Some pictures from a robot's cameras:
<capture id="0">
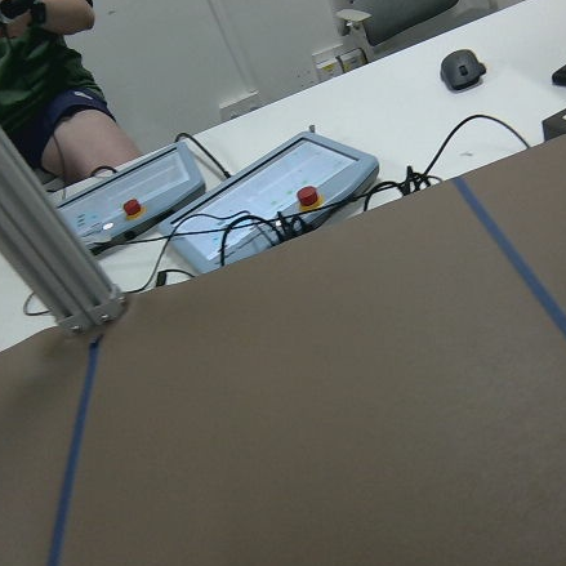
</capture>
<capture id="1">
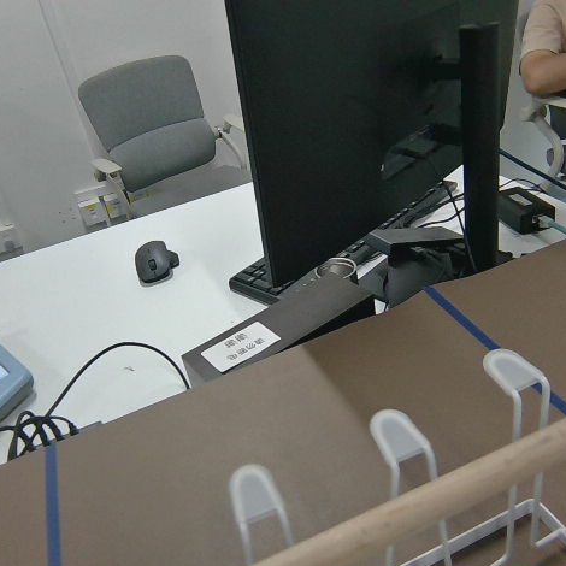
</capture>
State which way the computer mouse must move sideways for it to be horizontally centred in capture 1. Right
